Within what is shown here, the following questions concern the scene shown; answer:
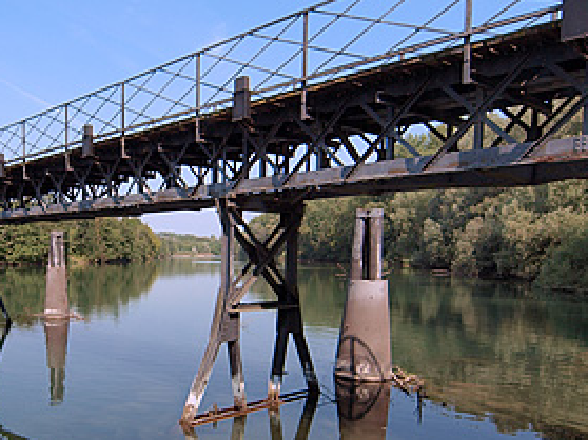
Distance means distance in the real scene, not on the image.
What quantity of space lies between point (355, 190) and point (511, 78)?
345 cm

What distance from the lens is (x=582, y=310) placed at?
38.1 m

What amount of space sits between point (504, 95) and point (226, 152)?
6.84 meters

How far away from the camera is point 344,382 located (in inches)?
676

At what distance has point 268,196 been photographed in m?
13.7

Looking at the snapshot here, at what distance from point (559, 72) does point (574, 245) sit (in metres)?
42.6

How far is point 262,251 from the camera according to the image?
47.0ft

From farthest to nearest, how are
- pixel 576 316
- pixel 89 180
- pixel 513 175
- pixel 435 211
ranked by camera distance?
1. pixel 435 211
2. pixel 576 316
3. pixel 89 180
4. pixel 513 175

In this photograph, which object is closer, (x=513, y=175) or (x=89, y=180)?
(x=513, y=175)

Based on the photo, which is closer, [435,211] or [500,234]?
[500,234]

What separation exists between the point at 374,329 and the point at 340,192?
6.11 metres

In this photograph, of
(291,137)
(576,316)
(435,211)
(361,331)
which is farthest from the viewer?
(435,211)

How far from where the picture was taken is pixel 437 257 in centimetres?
7627

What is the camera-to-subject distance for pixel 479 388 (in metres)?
18.6

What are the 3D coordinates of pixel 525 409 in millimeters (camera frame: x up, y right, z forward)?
(-4728, 5515, 16353)

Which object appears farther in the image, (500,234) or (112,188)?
(500,234)

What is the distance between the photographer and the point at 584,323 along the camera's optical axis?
3274 centimetres

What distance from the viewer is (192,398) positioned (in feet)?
43.1

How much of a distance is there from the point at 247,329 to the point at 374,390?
45.5ft

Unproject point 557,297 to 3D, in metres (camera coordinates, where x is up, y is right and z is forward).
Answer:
(-5.47, 17.15, 45.81)

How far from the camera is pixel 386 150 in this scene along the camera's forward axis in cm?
1232

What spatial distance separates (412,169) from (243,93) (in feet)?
13.3

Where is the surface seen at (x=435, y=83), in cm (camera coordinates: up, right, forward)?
(217, 215, 1090)
